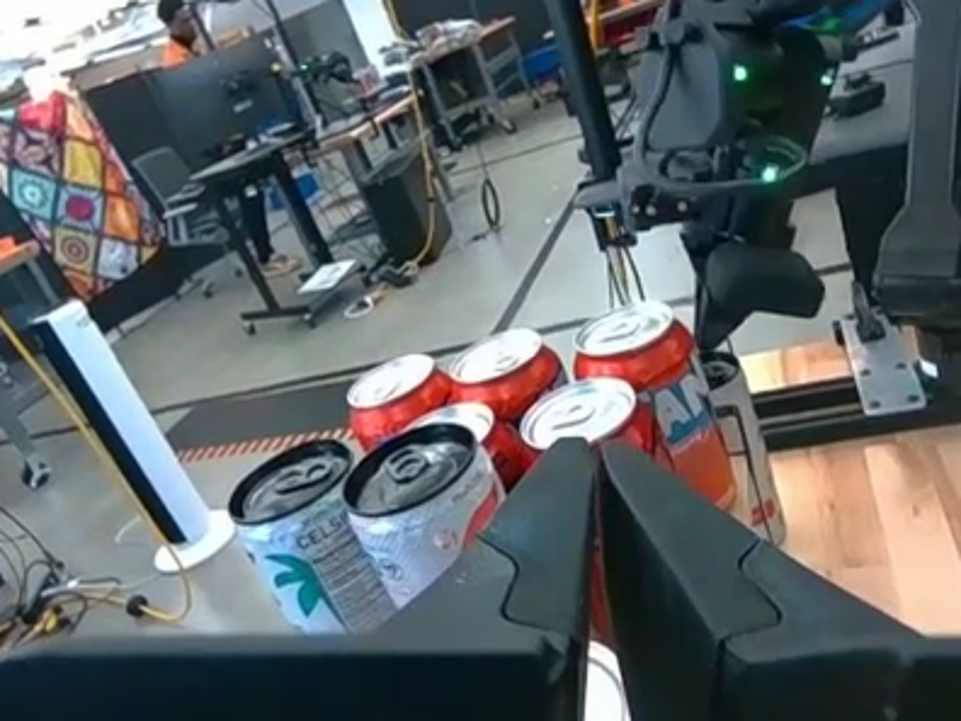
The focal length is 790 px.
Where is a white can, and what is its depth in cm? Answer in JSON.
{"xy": [425, 489], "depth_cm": 27.9}
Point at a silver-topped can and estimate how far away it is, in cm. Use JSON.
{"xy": [311, 561], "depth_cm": 29.9}
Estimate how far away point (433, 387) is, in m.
0.444
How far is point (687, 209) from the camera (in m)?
0.486
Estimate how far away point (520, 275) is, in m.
3.801
